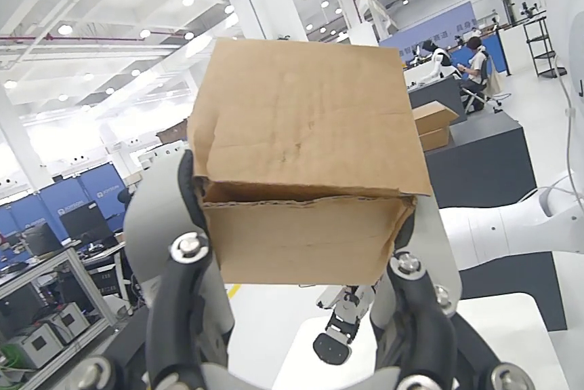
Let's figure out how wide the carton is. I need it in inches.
3 inches

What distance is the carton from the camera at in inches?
4 inches

